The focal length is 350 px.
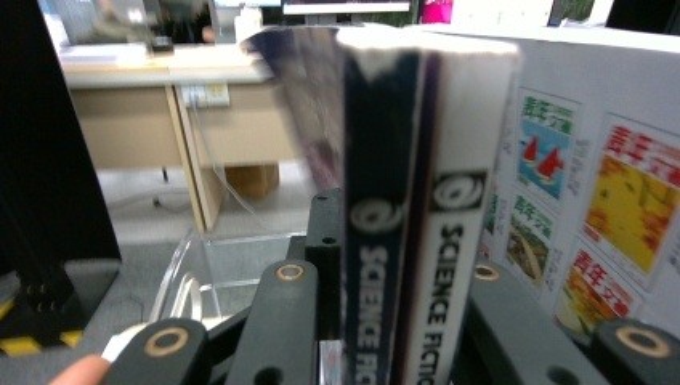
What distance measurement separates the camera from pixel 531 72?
104 mm

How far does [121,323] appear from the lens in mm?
1141

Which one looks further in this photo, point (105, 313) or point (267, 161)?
point (267, 161)

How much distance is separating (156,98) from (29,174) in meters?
0.47

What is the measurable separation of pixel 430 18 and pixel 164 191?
64.50 inches

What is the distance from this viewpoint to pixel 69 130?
96.3 cm

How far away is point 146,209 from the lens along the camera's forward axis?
1.77m

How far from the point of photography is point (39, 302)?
1159 millimetres

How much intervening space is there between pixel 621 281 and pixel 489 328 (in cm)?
5.2

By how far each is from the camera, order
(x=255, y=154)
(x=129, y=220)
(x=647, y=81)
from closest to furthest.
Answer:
(x=647, y=81) → (x=255, y=154) → (x=129, y=220)

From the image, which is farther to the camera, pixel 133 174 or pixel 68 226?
pixel 133 174

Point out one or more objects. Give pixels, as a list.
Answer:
- Science Fiction book [401, 265]

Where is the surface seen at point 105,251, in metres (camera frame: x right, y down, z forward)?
(-0.797, 0.197, 1.174)

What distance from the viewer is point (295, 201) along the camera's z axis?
184.8 cm

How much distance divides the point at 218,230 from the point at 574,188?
164.6 centimetres

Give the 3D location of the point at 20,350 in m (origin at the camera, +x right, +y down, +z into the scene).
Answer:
(-0.965, 0.476, 1.047)

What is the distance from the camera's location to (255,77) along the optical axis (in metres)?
1.29

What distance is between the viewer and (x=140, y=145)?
4.521 feet
